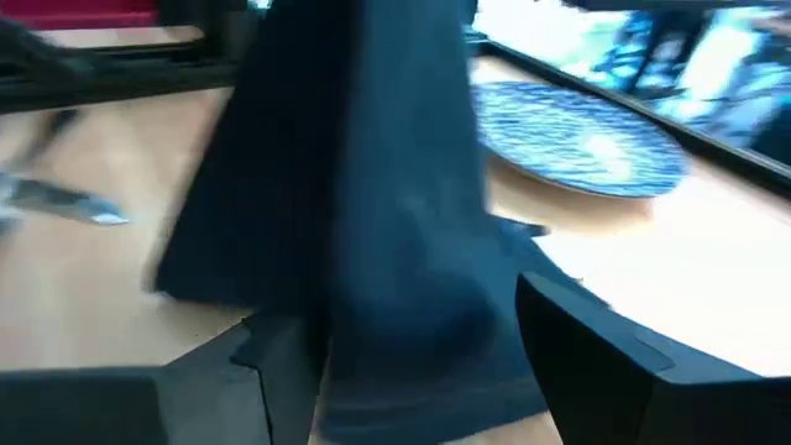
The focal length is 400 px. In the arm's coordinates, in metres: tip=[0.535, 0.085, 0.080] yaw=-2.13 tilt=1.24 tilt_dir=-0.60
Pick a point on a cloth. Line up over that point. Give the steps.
Cloth: pixel (396, 247)
Going straight down, the gripper lands at: (433, 292)
Gap right in the picture ~ -0.011 m
Gap up in the picture ~ -0.002 m
Picture right, in the arm's axes = (cos(yaw), sin(yaw)) = (cos(-2.13), sin(-2.13)) = (-0.531, -0.848)
Picture up, in the arm's axes = (-sin(yaw), cos(yaw)) = (0.848, -0.531)
Move = gap right * picture right + gap up * picture up = -0.011 * (-0.531, -0.848) + (-0.002) * (0.848, -0.531) = (0.004, 0.010) m
New position = tip + move = (0.535, 0.085) + (0.004, 0.010) = (0.539, 0.095) m
Distance to move = sqrt(0.004**2 + 0.010**2) = 0.011 m
Already lined up (within 0.02 m)? 0.011 < 0.02, so yes
